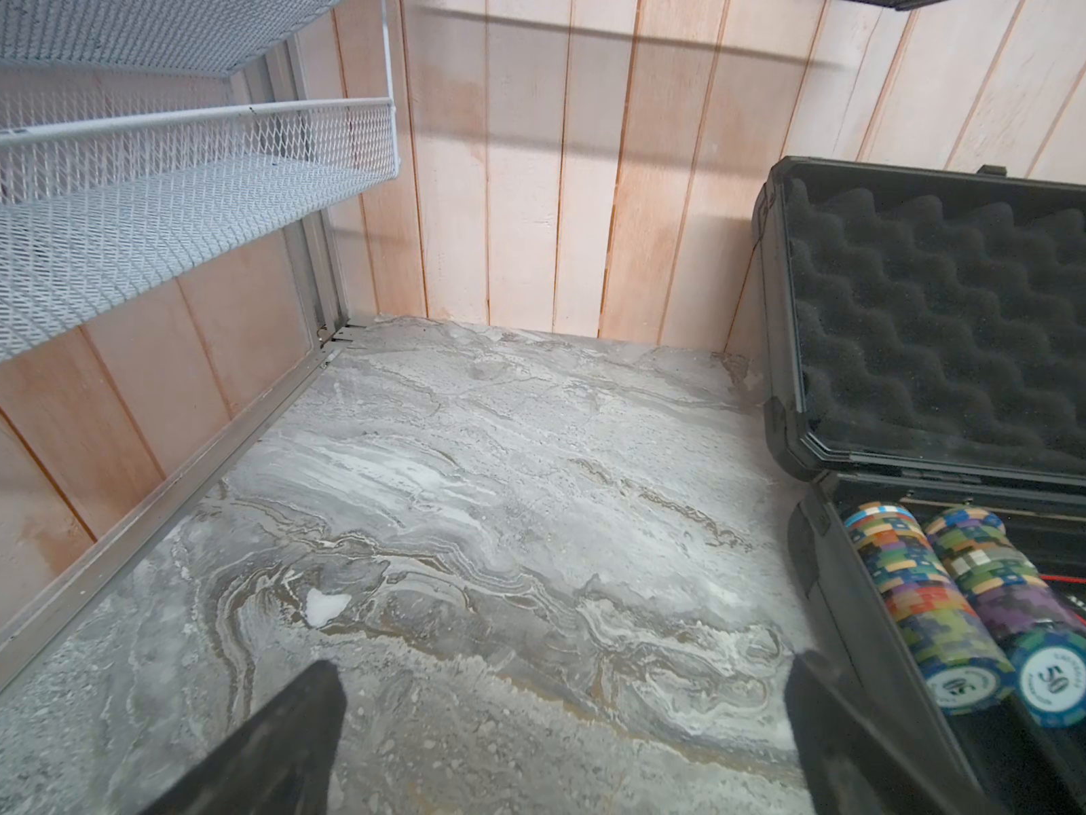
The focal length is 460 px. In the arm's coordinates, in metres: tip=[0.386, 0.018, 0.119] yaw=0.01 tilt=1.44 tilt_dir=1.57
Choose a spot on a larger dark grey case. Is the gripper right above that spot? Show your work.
Larger dark grey case: pixel (983, 316)
Going straight down, the gripper lands: below the picture
Offset right in the picture ≈ 0.283 m
Offset up in the picture ≈ 0.238 m
Picture right, in the arm's axes = (cos(yaw), sin(yaw)) = (cos(0.01), sin(0.01)) = (1.000, 0.010)
Picture up, in the arm's axes = (-sin(yaw), cos(yaw)) = (-0.010, 1.000)
Move = offset right × picture right + offset up × picture up = 0.283 × (1.000, 0.010) + 0.238 × (-0.010, 1.000) = (0.281, 0.241) m
New position = tip + move = (0.386, 0.018) + (0.281, 0.241) = (0.667, 0.259) m
Distance to move = √(0.281² + 0.241²) = 0.370 m
Lined up (within 0.02 m)? 0.370 ≥ 0.02, so no
